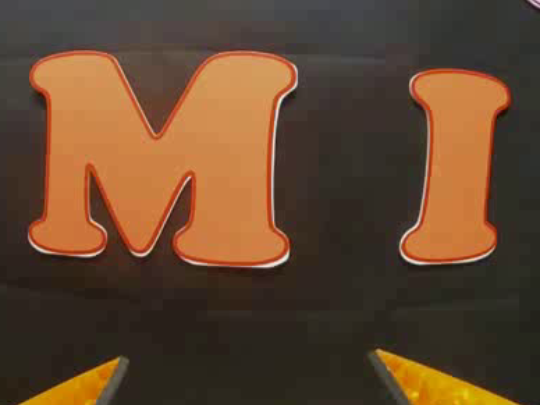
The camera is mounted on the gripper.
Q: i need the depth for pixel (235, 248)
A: Judging by eye, pixel (235, 248) is 0.601 meters from the camera.
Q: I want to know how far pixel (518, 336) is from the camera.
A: The distance between the lens and pixel (518, 336) is 0.651 meters.
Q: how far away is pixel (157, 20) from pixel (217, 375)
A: The direct distance between pixel (217, 375) and pixel (157, 20) works out to 0.605 meters.
